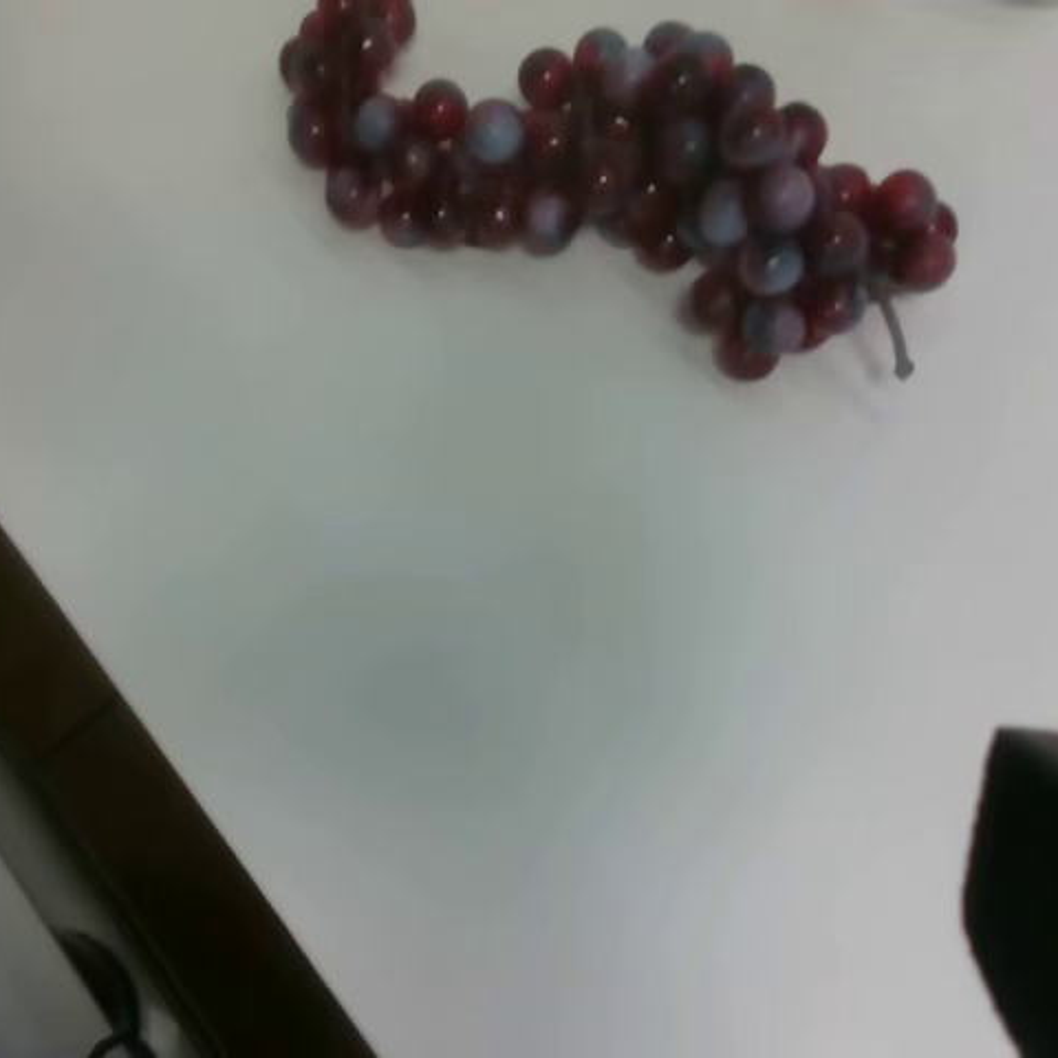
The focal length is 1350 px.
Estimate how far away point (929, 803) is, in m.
0.343
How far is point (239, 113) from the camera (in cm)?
45.2
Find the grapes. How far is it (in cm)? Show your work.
Position in the image: (642, 155)
Opposite edges: (291, 37), (936, 288)
Size in pixels = √((936 - 291)² + (288 - 37)²) = 692 px
Real size ≈ 22.0 cm
Depth = focal length × real size / size in pixels = 1350 × 22.0 / 692 = 42.9 cm
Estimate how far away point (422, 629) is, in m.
0.373
